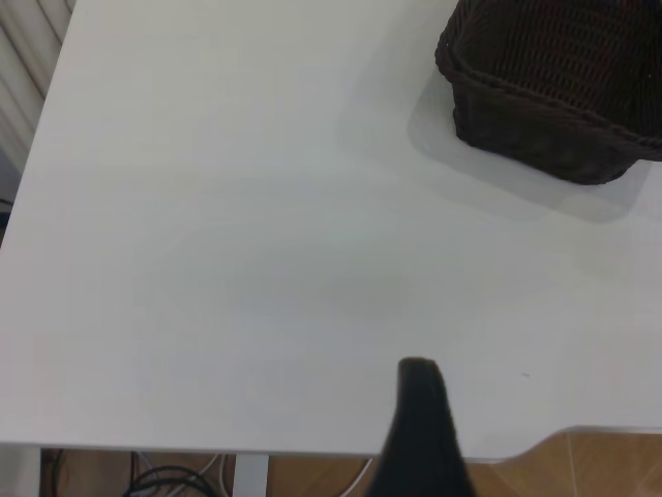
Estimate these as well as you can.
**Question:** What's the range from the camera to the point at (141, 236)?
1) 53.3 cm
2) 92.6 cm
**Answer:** 1

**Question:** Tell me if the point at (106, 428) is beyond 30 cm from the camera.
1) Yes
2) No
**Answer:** 1

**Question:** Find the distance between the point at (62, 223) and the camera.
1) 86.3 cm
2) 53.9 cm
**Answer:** 2

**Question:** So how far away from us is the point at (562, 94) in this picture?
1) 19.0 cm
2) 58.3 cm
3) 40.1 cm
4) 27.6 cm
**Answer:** 2

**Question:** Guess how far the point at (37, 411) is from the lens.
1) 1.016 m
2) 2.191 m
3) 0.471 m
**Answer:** 3

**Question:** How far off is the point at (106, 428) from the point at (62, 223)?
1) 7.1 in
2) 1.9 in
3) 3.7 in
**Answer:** 1

